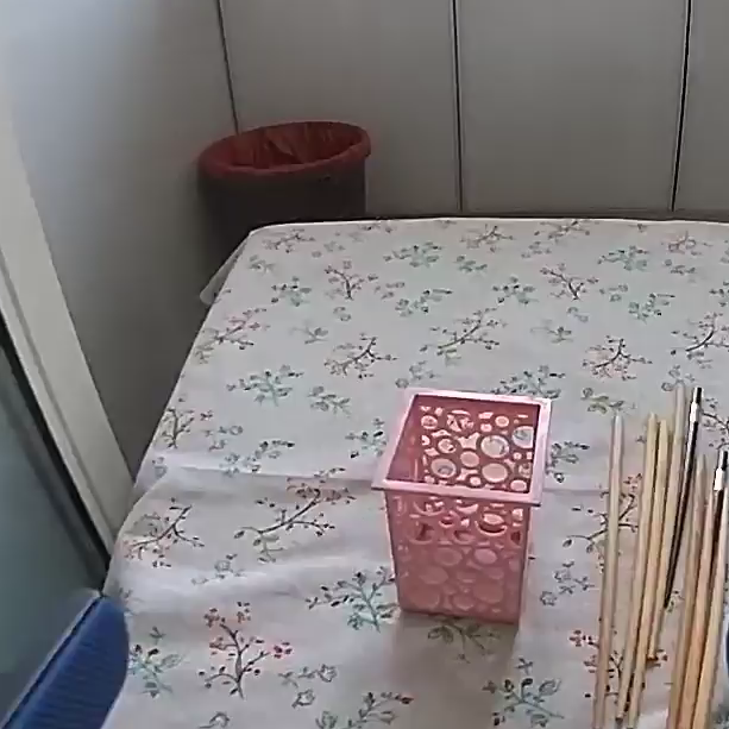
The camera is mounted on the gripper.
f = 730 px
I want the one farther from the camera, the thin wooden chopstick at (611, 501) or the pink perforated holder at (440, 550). Probably the thin wooden chopstick.
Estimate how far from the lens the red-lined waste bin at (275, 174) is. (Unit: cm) Roughly 97.4 centimeters from the viewpoint.
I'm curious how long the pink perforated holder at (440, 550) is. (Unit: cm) Maybe 11.8 centimeters.
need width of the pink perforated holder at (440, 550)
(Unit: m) My estimate is 0.069 meters.
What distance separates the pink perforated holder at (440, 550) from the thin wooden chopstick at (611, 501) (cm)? Best guess: 13.6 centimeters.
